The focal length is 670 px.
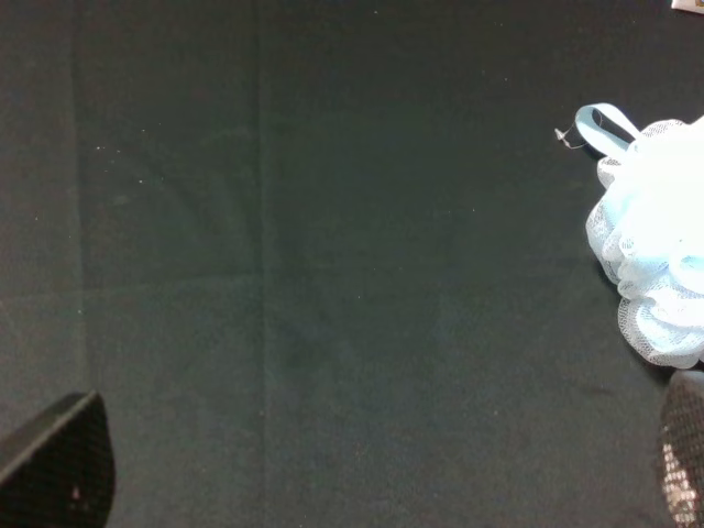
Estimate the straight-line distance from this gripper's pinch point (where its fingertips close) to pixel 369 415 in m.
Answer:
0.23

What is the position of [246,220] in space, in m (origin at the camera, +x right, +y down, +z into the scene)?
(-0.068, -0.029, 0.408)

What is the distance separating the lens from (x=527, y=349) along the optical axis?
0.37m

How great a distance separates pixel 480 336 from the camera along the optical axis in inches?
14.74

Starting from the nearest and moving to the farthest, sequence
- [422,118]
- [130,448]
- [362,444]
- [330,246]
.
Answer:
1. [130,448]
2. [362,444]
3. [330,246]
4. [422,118]

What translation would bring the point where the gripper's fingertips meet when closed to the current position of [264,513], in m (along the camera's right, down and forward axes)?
(-0.049, 0.089, 0.203)

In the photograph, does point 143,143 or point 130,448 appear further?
point 143,143

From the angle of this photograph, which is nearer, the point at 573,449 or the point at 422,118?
the point at 573,449

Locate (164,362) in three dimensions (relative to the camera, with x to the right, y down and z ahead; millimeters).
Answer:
(-105, 51, 362)

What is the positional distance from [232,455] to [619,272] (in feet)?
0.72

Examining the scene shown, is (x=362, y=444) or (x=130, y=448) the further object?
(x=362, y=444)

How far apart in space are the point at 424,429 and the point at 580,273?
0.442ft

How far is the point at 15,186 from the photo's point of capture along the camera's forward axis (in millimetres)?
417

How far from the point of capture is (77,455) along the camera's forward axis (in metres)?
0.09

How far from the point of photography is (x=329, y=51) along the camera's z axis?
19.04 inches

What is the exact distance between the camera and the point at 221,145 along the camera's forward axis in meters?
0.44

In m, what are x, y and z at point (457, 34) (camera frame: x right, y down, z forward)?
(0.073, -0.172, 0.496)

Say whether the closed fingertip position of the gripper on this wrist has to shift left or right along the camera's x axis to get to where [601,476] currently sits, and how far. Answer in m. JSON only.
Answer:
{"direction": "right", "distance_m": 0.038}

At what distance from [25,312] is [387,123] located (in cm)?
25.0

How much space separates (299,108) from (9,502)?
0.40m

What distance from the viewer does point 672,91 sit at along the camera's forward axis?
1.541 ft

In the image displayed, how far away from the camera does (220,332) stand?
0.37 metres

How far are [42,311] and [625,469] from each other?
1.136 feet

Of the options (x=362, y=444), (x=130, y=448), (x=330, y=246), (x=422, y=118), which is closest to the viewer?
(x=130, y=448)

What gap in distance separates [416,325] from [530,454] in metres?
0.09

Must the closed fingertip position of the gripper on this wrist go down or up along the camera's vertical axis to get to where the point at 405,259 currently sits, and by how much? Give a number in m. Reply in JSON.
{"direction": "up", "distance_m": 0.035}

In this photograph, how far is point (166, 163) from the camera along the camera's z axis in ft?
1.41
